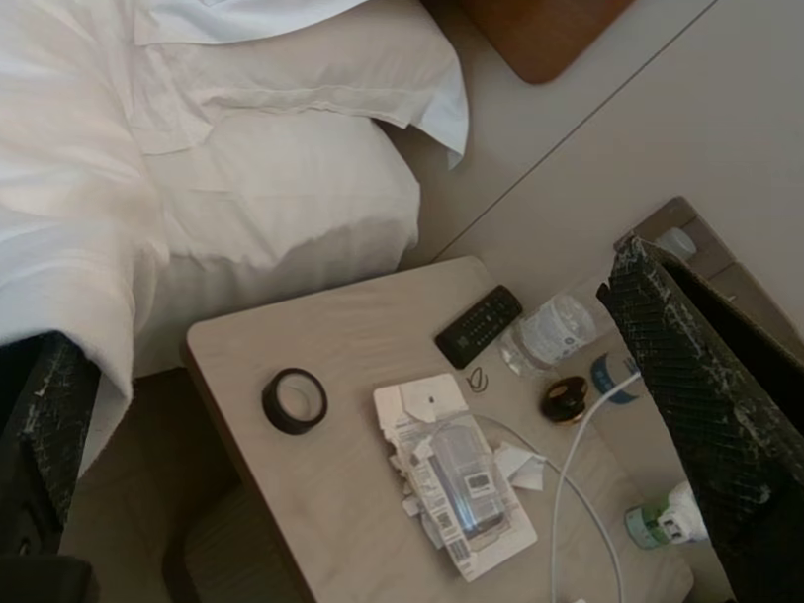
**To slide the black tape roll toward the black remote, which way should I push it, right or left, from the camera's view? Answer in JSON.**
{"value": "right"}

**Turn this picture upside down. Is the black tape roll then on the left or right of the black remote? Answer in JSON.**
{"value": "right"}

